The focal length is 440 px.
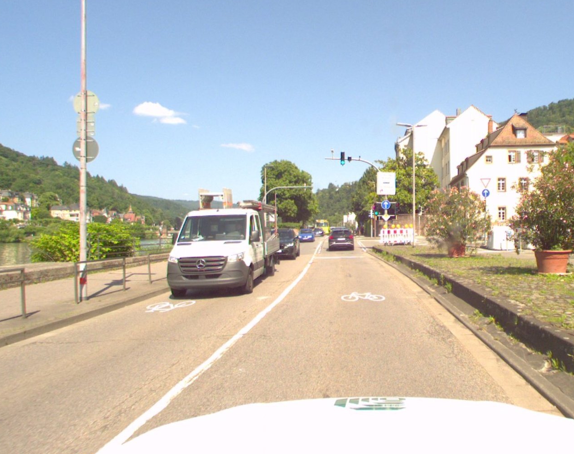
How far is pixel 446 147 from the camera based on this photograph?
61.0 metres

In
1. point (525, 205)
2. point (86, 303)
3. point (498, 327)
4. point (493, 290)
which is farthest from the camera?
point (86, 303)

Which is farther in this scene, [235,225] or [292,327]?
[235,225]

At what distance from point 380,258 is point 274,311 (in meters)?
13.7

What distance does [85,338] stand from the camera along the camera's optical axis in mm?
7394

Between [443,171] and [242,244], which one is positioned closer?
[242,244]

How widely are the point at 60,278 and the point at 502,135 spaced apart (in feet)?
147

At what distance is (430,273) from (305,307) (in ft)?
15.2

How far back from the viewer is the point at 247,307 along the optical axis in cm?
910

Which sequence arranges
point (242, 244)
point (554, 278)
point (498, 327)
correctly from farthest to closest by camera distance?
point (242, 244) > point (554, 278) > point (498, 327)

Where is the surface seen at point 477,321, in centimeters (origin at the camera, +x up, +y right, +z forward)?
(-144, 296, 637)

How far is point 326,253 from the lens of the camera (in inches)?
1093

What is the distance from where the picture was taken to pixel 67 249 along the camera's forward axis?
808 inches

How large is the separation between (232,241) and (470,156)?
43.5 metres

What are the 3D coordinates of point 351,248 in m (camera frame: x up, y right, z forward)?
(-1.49, 4.77, 31.39)

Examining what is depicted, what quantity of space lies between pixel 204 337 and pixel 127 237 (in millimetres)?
16609

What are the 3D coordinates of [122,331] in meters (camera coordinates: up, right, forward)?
(-1.69, -2.62, 7.78)

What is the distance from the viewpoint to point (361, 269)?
16.2 meters

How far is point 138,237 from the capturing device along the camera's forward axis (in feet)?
75.6

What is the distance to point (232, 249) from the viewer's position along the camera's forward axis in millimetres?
11257

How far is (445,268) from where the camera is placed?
11.0 meters

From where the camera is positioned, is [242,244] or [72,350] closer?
[72,350]

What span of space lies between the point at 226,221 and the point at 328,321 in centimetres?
740
